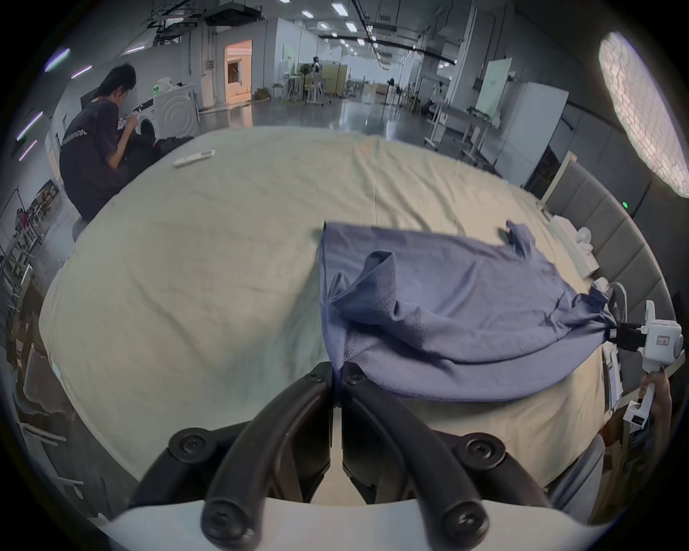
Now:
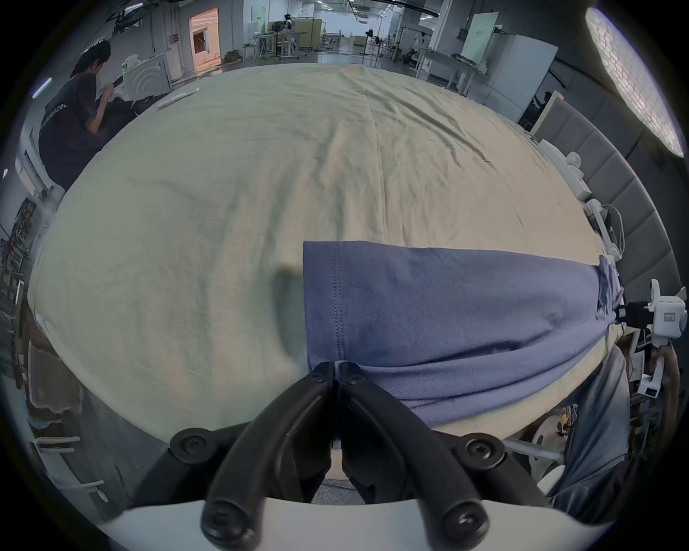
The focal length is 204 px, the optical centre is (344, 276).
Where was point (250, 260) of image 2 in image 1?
hidden
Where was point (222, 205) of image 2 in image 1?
[228, 379]
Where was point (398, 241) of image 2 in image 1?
hidden
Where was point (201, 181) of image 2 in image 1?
[207, 338]
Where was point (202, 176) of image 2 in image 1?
[208, 331]
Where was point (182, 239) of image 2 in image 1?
[198, 400]
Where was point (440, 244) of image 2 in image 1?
hidden
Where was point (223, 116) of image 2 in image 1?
[228, 227]
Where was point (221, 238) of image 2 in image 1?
[231, 413]
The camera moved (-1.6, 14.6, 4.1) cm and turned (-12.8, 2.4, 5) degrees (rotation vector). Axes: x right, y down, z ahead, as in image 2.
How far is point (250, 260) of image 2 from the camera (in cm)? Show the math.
In image 1: hidden, so can't triangulate
Depth ≈ 13.9 cm
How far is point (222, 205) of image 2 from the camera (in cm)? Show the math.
In image 1: (228, 379)
Lens distortion: too large to triangulate
Depth ≈ 15.7 cm
